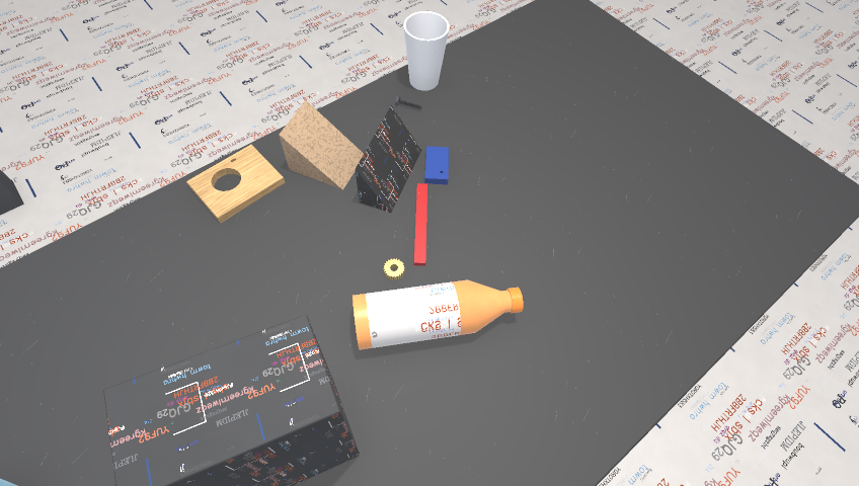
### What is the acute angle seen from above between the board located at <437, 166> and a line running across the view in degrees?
88 degrees

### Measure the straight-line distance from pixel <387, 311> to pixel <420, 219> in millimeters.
174 millimetres

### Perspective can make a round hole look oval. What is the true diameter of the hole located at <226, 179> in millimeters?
40 millimetres

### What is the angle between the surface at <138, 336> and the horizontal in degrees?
0 degrees

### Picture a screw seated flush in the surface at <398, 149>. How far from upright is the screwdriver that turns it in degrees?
57 degrees

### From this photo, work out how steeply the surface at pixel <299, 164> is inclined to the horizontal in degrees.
90 degrees

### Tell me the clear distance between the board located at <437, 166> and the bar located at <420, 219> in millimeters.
6 millimetres

